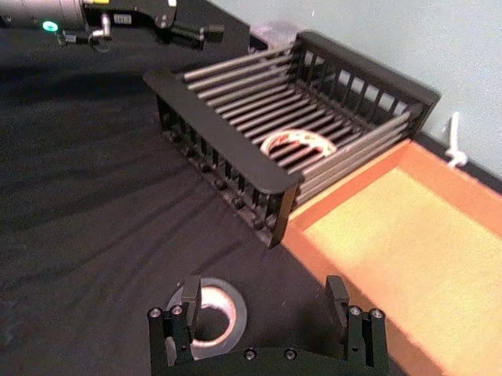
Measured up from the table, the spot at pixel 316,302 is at 0.0 cm.
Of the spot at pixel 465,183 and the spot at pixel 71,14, the spot at pixel 465,183 is lower.
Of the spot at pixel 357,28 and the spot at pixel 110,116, the spot at pixel 110,116 is lower.
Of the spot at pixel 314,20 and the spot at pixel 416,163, the spot at pixel 416,163 is lower.
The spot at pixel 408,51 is 8.4 cm above the table.
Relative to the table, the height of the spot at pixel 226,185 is 1.5 cm.
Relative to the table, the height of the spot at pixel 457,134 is 1.7 cm.
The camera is 25.1 cm above the table.
